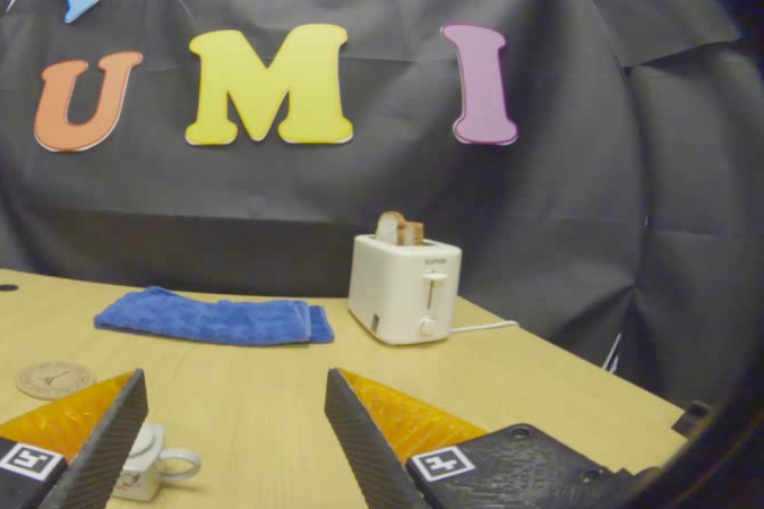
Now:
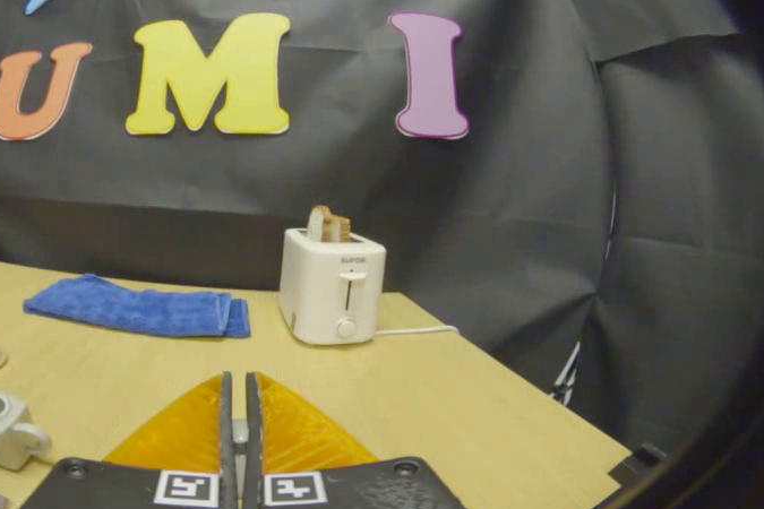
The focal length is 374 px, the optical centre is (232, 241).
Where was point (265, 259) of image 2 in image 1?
[329, 266]
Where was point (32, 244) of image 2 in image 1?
[85, 257]
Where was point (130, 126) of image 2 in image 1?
[191, 136]
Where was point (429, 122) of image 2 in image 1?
[483, 129]
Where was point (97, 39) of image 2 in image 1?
[147, 48]
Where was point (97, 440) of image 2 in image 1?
[228, 454]
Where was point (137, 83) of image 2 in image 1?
[196, 92]
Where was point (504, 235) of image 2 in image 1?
[551, 235]
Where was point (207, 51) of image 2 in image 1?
[267, 61]
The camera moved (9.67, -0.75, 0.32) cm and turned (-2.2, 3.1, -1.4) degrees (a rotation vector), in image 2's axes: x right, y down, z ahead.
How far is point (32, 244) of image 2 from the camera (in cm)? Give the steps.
In image 1: (85, 257)
Lens distortion: too large to triangulate
Depth by eye ~ 84.6 cm
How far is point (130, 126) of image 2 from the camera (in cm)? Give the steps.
In image 1: (191, 136)
Lens distortion: too large to triangulate
Depth by eye ~ 77.5 cm
